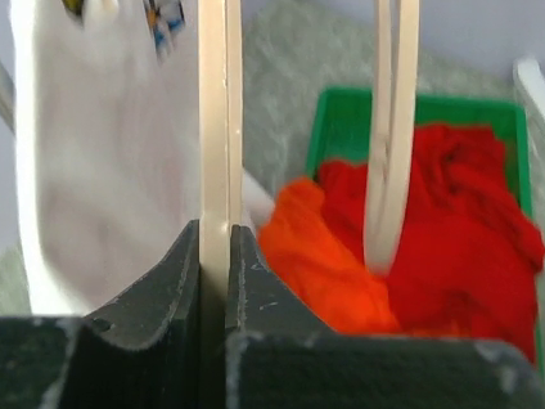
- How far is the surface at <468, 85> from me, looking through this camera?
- Its depth is about 0.716 m.
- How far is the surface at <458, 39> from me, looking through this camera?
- Its depth is about 0.743 m.
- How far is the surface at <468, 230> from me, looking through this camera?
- Its depth is about 0.501 m.
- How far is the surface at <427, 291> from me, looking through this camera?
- Its depth is about 0.462 m.
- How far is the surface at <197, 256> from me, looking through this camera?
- Its depth is about 0.112 m.
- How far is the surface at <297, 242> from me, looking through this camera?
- Its depth is about 0.493 m.
